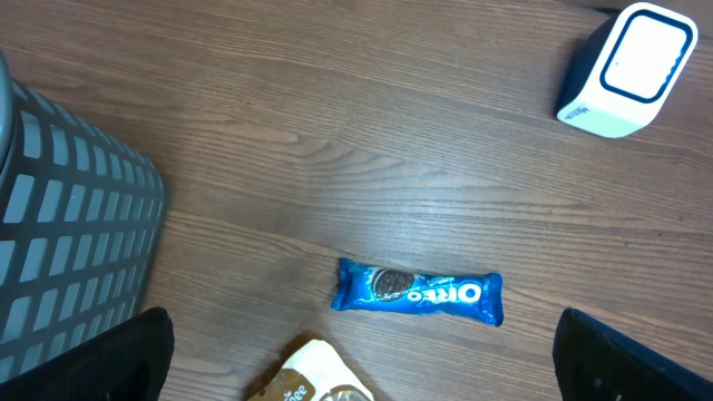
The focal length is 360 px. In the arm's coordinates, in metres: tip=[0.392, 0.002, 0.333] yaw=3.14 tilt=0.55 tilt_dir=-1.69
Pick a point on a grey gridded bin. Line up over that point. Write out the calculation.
Grey gridded bin: at (82, 189)
Where the gripper would land: (336, 254)
Error right in the picture: about -0.172 m
Error up in the picture: about 0.053 m
Picture right, in the arm's axes = (cos(yaw), sin(yaw)) = (cos(3.14), sin(3.14)) = (-1.000, 0.002)
Picture up, in the arm's axes = (-sin(yaw), cos(yaw)) = (-0.002, -1.000)
Move = error right * picture right + error up * picture up = -0.172 * (-1.000, 0.002) + 0.053 * (-0.002, -1.000) = (0.172, -0.053) m
Target = tip + move = (0.392, 0.002) + (0.172, -0.053) = (0.564, -0.051) m
Length of the move = sqrt(0.172^2 + (-0.053)^2) = 0.180 m
Already lined up (within 0.02 m)? 0.180 >= 0.02, so no
